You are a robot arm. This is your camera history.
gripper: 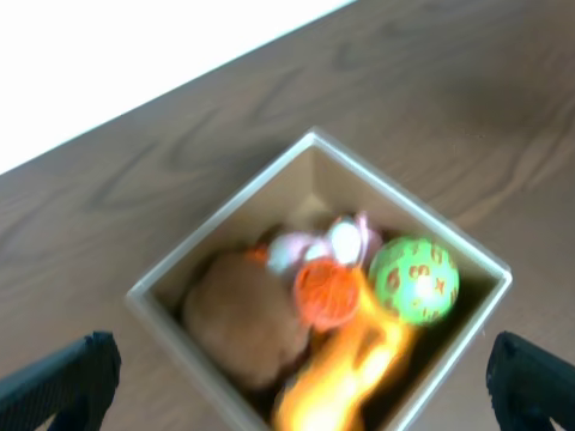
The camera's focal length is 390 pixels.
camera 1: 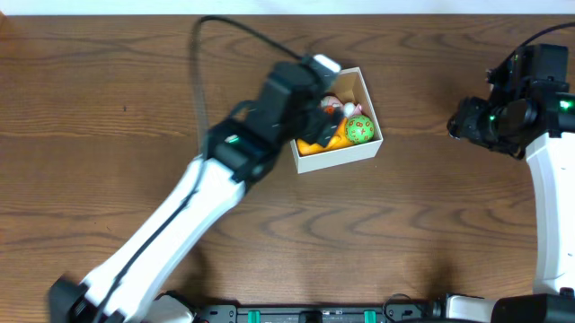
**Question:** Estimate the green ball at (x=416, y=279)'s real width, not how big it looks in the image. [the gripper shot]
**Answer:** 63 millimeters

